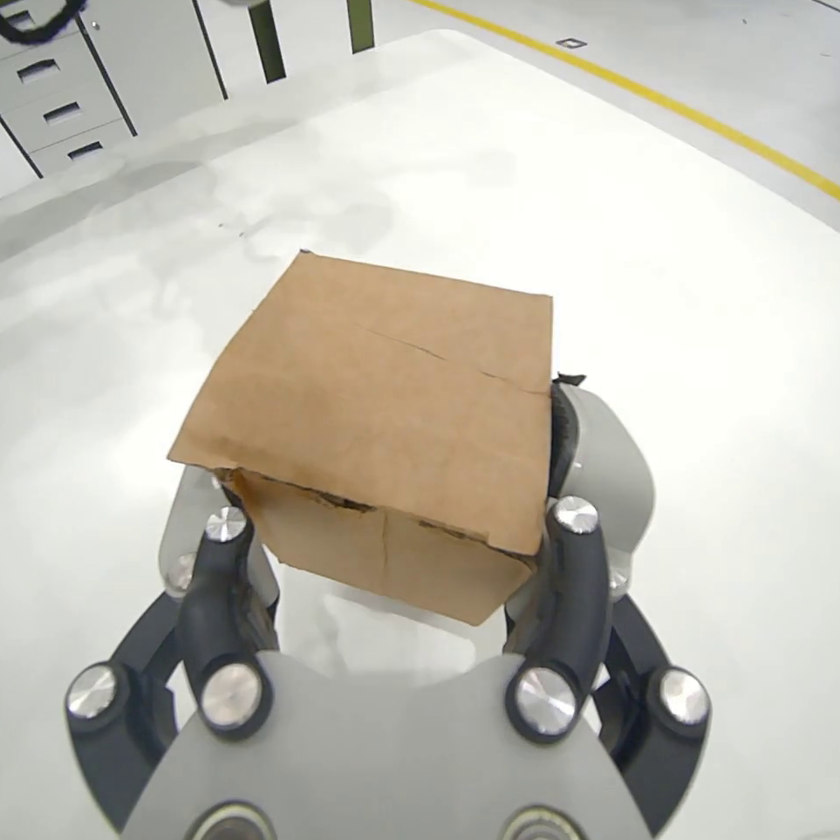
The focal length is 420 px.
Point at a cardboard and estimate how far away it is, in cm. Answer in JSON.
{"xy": [375, 413], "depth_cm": 9.2}
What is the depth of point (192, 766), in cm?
5.1
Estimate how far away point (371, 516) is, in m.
0.088
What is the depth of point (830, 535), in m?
0.170
